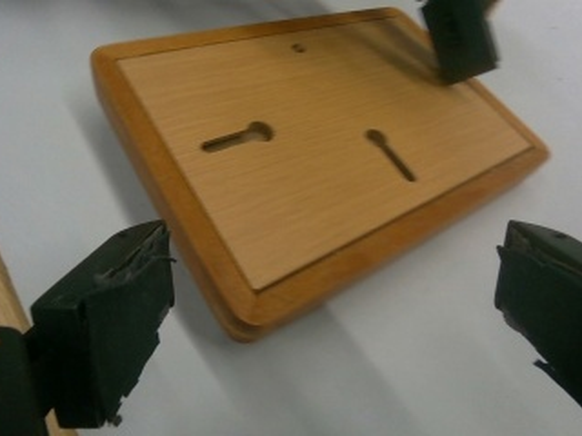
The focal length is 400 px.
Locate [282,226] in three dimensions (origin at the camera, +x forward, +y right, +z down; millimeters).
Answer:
(135, -3, 3)

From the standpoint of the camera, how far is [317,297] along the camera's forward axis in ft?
0.410

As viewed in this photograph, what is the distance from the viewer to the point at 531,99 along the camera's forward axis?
0.789 feet

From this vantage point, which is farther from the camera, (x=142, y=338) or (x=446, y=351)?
(x=446, y=351)

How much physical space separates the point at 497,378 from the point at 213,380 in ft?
0.339

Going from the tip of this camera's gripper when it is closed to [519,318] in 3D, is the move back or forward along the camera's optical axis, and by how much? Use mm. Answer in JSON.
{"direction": "back", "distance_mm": 26}

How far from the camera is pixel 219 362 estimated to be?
13.0cm

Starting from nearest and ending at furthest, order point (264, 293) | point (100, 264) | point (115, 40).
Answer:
1. point (100, 264)
2. point (264, 293)
3. point (115, 40)

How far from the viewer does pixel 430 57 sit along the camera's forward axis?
20.4 cm

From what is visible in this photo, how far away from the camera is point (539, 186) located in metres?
0.201

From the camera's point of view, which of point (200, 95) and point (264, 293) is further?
point (200, 95)

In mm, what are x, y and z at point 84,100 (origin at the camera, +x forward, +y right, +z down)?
(173, -90, -51)

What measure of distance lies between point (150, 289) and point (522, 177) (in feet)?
0.539

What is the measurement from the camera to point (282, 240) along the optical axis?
13.2 cm

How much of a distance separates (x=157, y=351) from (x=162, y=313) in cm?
4.6

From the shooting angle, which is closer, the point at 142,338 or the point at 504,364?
the point at 142,338

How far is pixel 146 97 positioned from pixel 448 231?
0.137 metres

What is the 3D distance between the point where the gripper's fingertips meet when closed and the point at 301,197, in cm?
3.4

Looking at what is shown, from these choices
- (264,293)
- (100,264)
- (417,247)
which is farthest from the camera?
(417,247)

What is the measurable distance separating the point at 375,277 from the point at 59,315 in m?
0.118

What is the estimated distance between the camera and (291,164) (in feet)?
0.488

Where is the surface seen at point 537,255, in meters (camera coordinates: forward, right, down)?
(0.080, 0.051, 0.008)

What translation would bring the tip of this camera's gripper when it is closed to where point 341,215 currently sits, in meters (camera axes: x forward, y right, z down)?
(0.029, 0.007, -0.007)

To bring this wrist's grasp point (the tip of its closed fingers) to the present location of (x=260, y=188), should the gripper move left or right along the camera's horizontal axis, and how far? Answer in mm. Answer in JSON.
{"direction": "left", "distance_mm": 22}

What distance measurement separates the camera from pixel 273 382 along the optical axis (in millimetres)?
130

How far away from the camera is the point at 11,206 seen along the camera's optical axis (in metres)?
0.143

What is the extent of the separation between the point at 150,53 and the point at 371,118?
9.6cm
